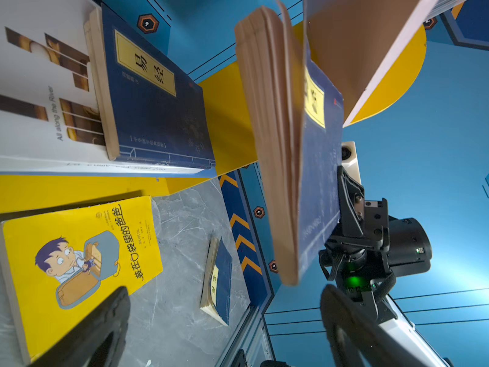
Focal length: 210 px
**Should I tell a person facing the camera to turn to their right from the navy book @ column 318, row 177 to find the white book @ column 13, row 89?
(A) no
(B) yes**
B

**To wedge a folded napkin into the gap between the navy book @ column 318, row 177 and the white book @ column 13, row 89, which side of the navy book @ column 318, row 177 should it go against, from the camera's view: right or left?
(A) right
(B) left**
B

